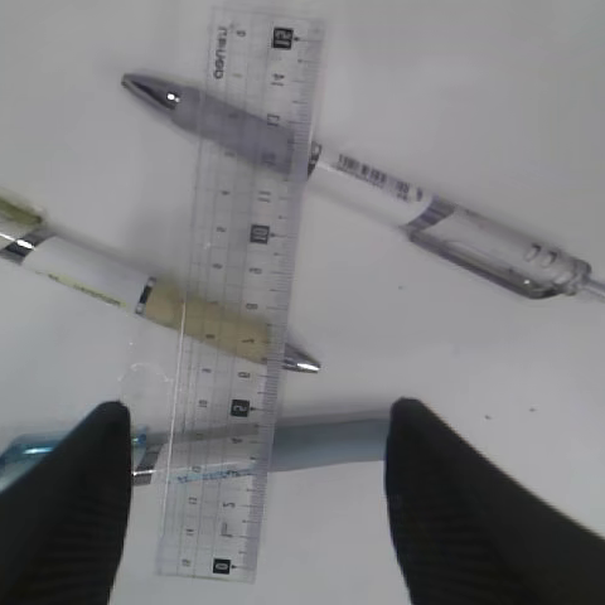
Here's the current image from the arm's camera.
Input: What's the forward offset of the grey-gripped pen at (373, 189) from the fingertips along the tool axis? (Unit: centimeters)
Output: 5.6 centimeters
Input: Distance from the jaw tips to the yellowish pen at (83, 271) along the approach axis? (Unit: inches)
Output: 2.0 inches
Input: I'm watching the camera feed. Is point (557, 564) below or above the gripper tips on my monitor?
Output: below
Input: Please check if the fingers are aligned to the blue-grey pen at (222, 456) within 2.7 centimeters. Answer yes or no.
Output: no
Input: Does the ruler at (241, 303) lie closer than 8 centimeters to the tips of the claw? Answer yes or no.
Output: yes
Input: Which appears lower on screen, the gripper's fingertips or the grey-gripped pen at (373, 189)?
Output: the gripper's fingertips
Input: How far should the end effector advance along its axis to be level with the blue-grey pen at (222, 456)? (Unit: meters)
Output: 0.044 meters
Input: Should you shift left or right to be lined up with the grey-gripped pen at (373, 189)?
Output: right
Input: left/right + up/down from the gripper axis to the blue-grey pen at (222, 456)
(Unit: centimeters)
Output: left: 1.0 centimeters / down: 3.6 centimeters
